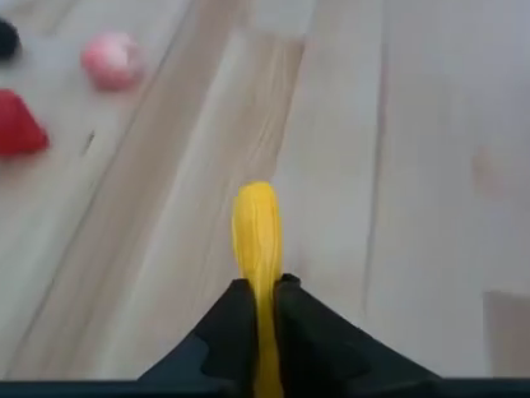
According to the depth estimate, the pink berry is 23 cm from the camera.
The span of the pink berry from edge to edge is 3 cm.
